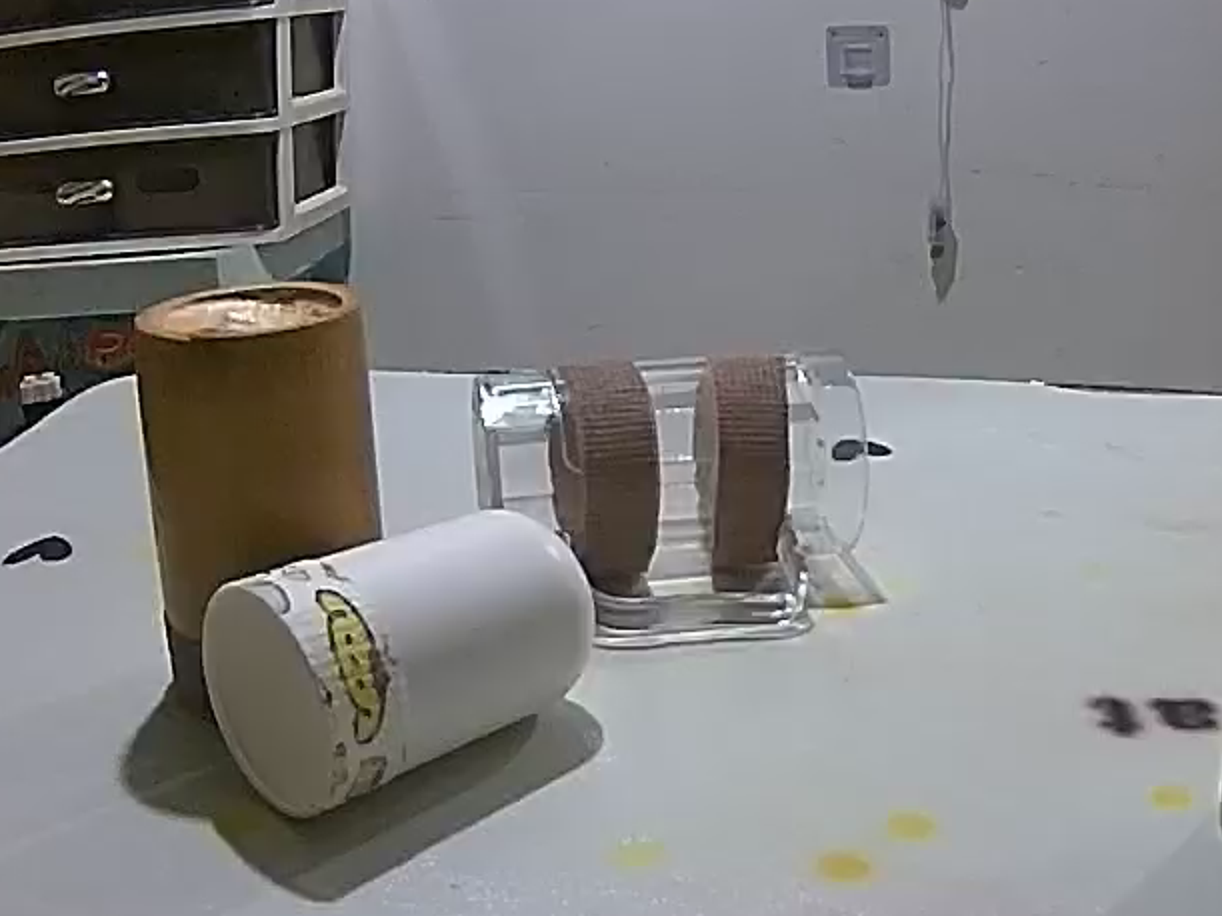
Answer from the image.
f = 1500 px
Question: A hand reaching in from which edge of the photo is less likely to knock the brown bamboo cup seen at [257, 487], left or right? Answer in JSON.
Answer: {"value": "right"}

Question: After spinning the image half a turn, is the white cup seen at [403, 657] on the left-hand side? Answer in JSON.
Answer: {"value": "no"}

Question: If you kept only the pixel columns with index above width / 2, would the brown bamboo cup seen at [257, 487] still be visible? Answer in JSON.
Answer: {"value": "no"}

